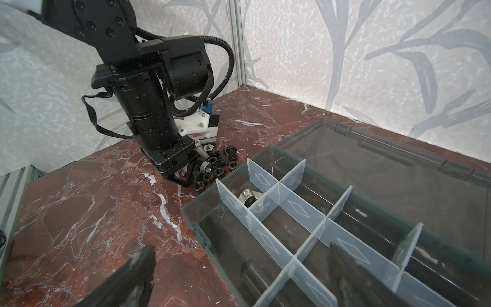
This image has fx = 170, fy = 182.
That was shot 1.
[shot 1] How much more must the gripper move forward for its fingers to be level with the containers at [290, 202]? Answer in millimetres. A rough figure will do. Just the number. 134
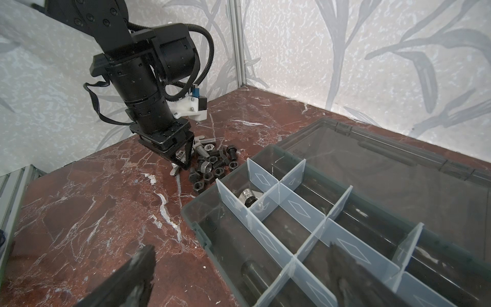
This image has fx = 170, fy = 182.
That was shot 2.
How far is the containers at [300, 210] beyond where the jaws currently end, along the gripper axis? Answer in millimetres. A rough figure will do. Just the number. 121
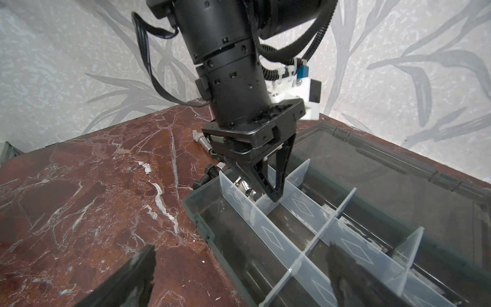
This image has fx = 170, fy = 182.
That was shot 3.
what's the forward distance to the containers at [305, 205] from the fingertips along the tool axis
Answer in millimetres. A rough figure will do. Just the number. 120
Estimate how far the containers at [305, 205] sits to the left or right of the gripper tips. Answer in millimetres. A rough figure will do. right 94
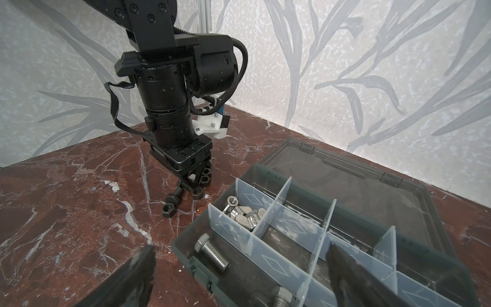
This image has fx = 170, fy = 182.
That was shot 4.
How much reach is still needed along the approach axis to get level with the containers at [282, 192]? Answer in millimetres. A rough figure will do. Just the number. 159
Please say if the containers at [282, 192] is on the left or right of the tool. right
